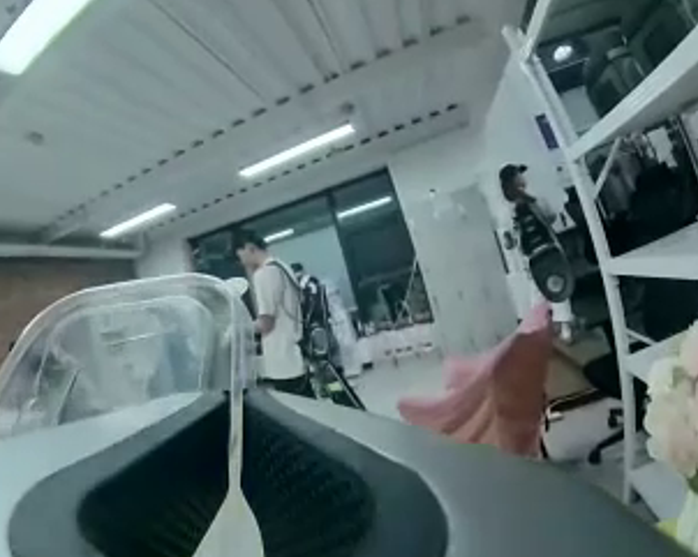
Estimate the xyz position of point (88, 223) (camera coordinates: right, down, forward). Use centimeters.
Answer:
(-319.7, -62.1, 352.1)

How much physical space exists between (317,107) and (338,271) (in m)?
2.552

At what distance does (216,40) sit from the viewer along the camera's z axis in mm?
1829

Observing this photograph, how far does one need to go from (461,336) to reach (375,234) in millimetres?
1713

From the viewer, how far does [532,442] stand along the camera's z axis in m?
1.578

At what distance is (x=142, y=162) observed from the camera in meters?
3.034

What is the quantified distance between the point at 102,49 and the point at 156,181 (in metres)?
1.926

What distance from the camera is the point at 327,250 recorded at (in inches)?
198.41

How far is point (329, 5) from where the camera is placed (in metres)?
1.911

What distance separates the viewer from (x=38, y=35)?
842mm

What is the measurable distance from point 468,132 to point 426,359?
2.887 m

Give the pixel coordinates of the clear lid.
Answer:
[114,354]

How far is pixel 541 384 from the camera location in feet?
5.152

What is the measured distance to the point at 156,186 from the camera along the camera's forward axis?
325.6 centimetres

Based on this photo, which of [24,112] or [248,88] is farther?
[248,88]

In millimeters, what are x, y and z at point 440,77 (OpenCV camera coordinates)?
(1063, -2041, 3432)

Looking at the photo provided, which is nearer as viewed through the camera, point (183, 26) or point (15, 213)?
point (183, 26)

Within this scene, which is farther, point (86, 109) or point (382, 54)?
point (382, 54)
